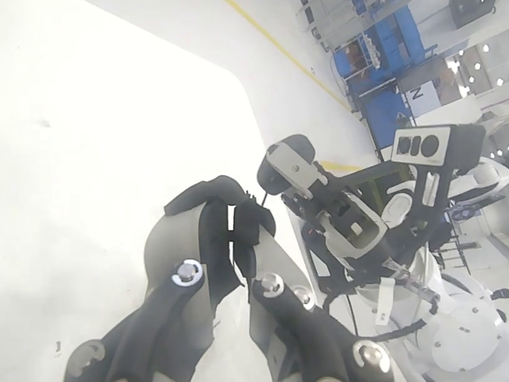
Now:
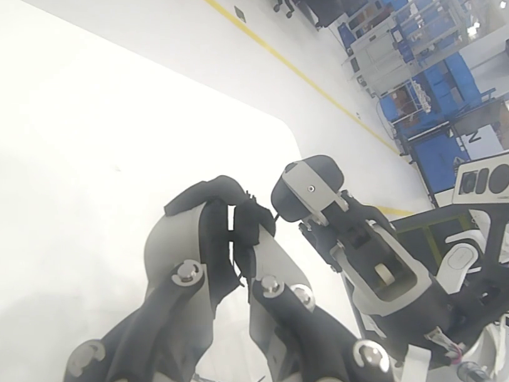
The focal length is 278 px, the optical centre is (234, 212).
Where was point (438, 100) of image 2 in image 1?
[387, 56]
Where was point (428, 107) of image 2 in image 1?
[378, 63]
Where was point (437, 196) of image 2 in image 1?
[382, 151]
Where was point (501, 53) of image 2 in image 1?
[444, 8]
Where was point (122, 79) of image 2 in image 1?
[42, 19]
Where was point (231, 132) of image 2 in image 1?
[178, 85]
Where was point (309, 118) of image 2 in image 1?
[265, 73]
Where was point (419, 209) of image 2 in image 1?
[367, 164]
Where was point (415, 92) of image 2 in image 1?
[367, 47]
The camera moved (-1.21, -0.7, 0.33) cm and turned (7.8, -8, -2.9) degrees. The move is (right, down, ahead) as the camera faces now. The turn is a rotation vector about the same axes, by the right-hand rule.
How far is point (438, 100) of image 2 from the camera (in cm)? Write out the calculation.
In image 1: (387, 56)
Lens distortion: small
With the camera's turn undone = (387, 56) rotated by (-7.8, 8, 2.9) degrees = (437, 100)
Disparity in x = 437 - 438 = -1 px, too small to triangulate
Depth by eye ~ 532.9 cm
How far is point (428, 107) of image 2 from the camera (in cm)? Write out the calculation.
In image 1: (378, 63)
Lens distortion: small
With the camera's turn undone = (378, 63) rotated by (-7.8, 8, 2.9) degrees = (427, 107)
Disparity in x = 427 - 428 = -1 px, too small to triangulate
Depth by eye ~ 537.0 cm
